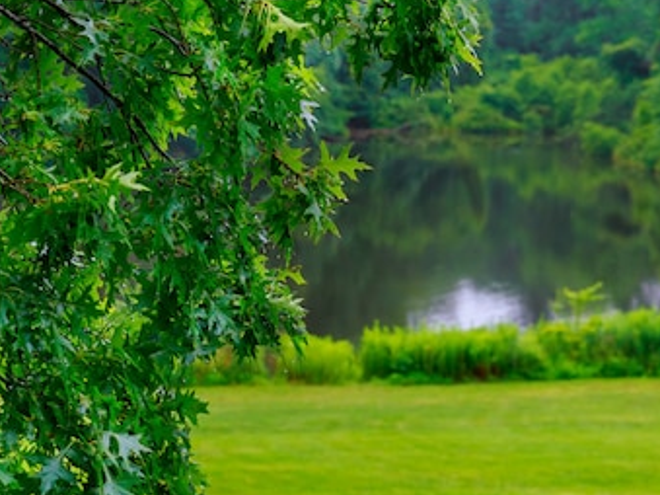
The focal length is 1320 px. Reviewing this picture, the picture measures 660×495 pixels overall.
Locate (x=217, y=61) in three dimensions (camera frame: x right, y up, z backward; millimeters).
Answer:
(-301, 497, -3543)

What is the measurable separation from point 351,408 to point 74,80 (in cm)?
1250

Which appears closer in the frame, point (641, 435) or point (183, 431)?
point (183, 431)

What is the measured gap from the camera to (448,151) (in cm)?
6096

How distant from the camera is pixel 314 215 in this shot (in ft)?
13.2

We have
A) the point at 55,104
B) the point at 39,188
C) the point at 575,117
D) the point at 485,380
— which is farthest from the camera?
the point at 575,117

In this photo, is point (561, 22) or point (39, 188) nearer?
point (39, 188)

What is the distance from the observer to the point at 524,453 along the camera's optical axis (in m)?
13.6

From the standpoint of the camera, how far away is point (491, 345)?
19.8 m

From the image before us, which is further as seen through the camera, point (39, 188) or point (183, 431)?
point (183, 431)

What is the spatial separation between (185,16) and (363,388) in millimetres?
15119

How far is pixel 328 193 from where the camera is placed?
4081mm

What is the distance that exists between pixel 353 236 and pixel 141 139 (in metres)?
32.9

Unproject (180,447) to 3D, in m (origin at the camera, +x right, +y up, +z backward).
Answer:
(-0.46, -0.62, -4.13)

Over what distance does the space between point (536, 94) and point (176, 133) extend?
6600 centimetres

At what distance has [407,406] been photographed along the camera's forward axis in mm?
16842

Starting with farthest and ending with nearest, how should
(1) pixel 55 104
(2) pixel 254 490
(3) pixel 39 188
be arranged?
1. (2) pixel 254 490
2. (1) pixel 55 104
3. (3) pixel 39 188

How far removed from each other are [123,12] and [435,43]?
89cm

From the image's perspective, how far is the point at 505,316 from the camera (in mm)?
26507

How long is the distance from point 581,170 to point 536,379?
35.2 m

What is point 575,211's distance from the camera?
42.2 meters

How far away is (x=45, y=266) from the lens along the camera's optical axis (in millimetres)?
3579

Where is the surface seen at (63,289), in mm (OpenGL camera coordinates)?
(-711, -111, -3594)
